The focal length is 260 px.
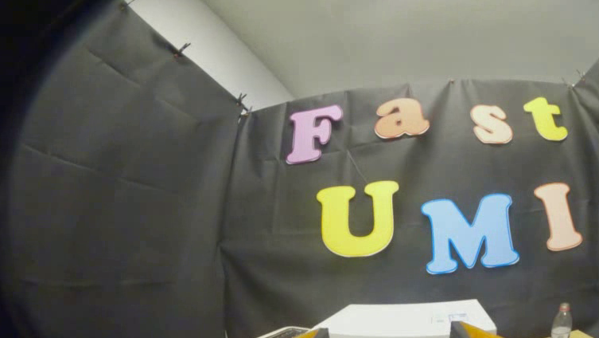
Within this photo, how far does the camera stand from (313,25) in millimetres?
2357

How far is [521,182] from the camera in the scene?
0.77m

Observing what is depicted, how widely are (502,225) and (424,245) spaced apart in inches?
13.24

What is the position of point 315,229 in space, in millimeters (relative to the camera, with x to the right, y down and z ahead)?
(63, 290, 1065)

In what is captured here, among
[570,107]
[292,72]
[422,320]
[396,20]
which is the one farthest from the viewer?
[292,72]

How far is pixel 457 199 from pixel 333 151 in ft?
2.14

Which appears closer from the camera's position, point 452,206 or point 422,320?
point 422,320

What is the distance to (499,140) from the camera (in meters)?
0.90

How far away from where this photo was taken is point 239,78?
2.53 m

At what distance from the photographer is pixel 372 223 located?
3.222 feet

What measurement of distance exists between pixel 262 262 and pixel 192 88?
3.735 feet

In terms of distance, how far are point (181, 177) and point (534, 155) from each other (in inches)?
64.78

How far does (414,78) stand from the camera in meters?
2.54

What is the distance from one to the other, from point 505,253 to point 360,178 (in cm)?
72.0

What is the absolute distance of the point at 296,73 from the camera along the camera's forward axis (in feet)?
10.06

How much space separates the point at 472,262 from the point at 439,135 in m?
0.68

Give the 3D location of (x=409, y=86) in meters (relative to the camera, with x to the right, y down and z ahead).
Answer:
(0.578, -0.561, 1.297)

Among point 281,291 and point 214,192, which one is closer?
point 281,291

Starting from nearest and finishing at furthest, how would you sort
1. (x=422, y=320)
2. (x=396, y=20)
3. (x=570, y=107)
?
(x=422, y=320) < (x=570, y=107) < (x=396, y=20)

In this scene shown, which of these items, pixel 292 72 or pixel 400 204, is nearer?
pixel 400 204

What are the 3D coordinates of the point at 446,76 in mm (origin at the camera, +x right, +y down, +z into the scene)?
(1474, -1244, 2297)

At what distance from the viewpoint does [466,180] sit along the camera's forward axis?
88.8 centimetres

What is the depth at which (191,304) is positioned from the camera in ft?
2.97
